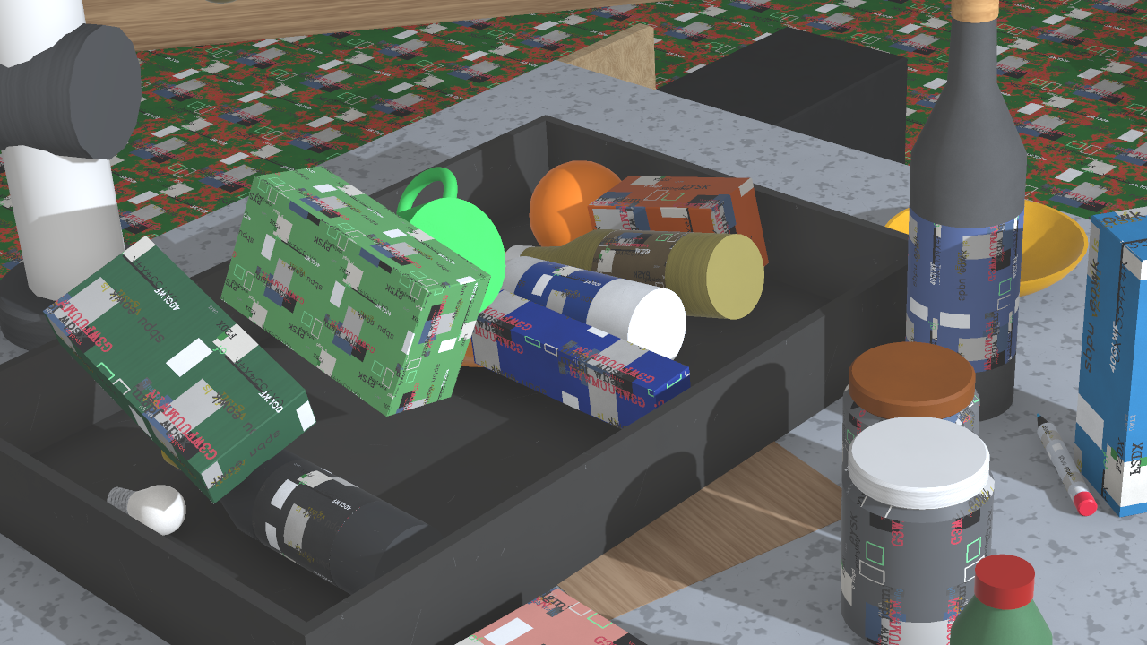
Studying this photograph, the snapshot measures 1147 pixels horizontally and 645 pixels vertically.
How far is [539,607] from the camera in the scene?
4.045ft

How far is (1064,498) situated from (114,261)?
641mm

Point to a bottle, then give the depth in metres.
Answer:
(969, 214), 1.359 metres

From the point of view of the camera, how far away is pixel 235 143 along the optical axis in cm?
414.3

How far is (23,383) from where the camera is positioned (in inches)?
56.50

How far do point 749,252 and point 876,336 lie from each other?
112 mm

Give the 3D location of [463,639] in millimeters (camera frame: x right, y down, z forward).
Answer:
(-66, 189, 1242)

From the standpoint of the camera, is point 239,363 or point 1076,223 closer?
point 239,363

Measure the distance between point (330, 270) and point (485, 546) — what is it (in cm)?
24.0

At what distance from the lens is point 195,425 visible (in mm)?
1296

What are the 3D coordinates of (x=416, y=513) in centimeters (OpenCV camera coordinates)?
(-10.3, 12.6, 136.7)

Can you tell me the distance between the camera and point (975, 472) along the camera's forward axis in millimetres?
1169

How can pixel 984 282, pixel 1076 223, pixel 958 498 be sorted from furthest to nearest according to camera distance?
pixel 1076 223
pixel 984 282
pixel 958 498

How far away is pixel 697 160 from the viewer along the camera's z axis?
6.037 ft

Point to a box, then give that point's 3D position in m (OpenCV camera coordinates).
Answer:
(573, 361), at (0.000, 0.026, 1.411)

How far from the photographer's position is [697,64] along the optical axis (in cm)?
437.9

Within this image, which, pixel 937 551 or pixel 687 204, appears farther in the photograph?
pixel 687 204

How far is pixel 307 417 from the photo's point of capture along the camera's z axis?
132.6 centimetres

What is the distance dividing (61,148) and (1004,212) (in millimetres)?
677
